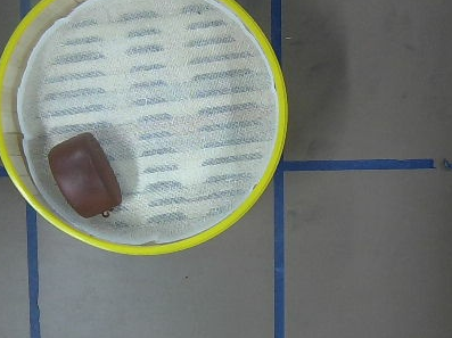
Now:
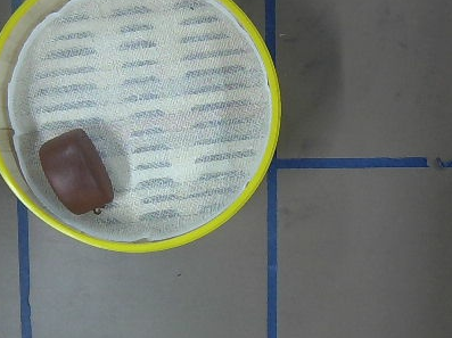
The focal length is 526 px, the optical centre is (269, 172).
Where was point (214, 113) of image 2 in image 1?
[221, 116]
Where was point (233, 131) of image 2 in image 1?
[240, 134]
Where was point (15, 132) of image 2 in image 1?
[24, 136]
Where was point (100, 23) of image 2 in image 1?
[108, 28]
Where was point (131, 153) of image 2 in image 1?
[139, 156]
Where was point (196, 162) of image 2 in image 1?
[203, 165]
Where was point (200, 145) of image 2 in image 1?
[207, 148]
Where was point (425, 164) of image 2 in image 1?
[431, 165]
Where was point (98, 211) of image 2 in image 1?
[106, 214]
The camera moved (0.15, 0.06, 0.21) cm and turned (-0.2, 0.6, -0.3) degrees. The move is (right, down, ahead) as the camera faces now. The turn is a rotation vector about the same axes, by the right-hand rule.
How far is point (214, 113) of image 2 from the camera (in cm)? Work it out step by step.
Same point in image 1: (221, 116)
Lens distortion: small
Corrected for the turn = (221, 116) rotated by (0.2, -0.6, 0.3) degrees = (216, 114)
Parallax in x = 216 - 214 = 2 px, too small to triangulate
Depth: about 42.5 cm
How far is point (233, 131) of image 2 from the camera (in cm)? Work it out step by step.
Same point in image 1: (240, 134)
Lens distortion: small
Corrected for the turn = (240, 134) rotated by (0.2, -0.6, 0.3) degrees = (235, 132)
Parallax in x = 235 - 233 = 2 px, too small to triangulate
Depth: about 42.5 cm
